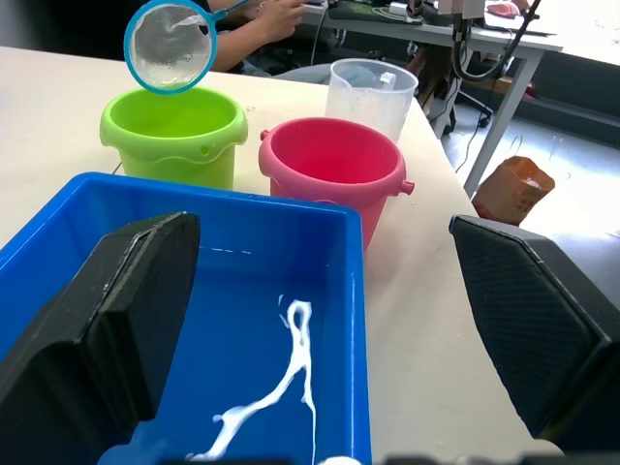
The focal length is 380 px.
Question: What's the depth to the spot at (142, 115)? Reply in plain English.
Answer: The range from the camera to the spot at (142, 115) is 11.6 inches.

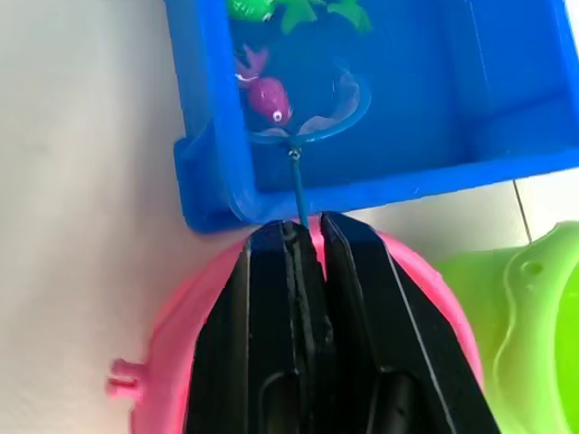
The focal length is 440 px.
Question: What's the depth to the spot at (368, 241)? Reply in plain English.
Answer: The range from the camera to the spot at (368, 241) is 2.9 inches.

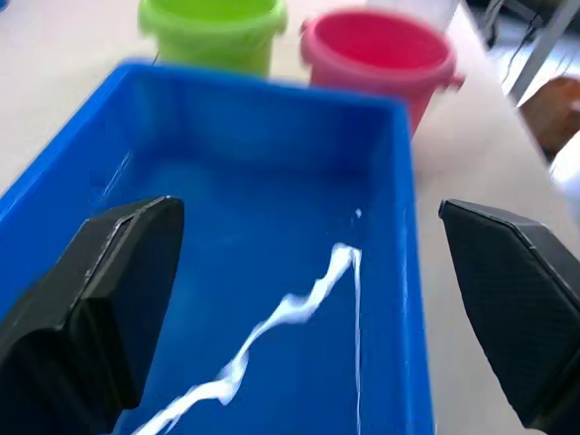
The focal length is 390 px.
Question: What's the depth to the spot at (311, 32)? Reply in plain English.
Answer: The range from the camera to the spot at (311, 32) is 10.8 inches.

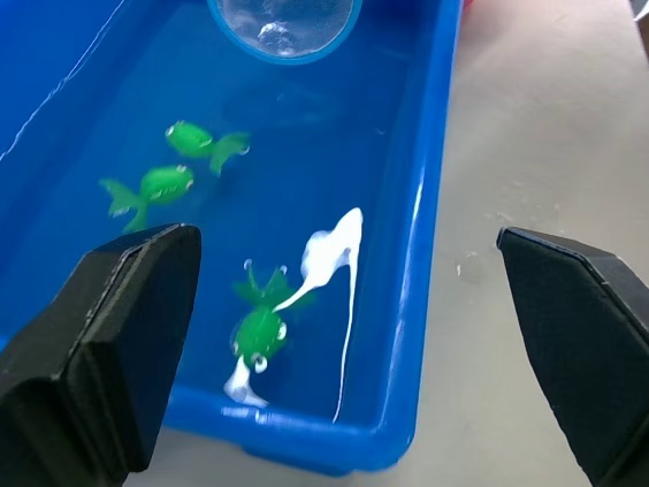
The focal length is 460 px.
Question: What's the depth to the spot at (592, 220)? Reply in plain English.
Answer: The range from the camera to the spot at (592, 220) is 9.9 inches.

